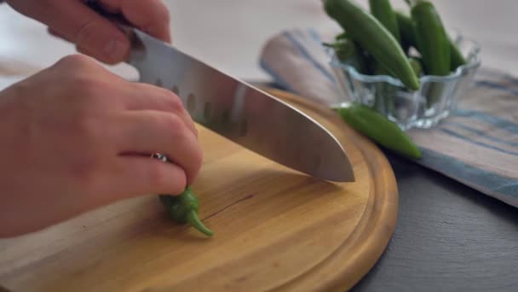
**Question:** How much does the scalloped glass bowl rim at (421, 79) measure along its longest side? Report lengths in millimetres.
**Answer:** Estimated 113 millimetres.

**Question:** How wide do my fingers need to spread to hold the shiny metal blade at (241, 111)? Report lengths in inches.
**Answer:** Probably around 1.5 inches.

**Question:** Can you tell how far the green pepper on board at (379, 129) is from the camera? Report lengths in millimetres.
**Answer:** 622 millimetres, roughly.

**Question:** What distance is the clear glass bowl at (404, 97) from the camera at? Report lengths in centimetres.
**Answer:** Estimated at 65.7 centimetres.

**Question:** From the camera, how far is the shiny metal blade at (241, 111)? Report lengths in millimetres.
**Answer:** Close to 578 millimetres.

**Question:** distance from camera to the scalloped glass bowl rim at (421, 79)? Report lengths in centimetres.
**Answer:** I'd estimate 64.0 centimetres.

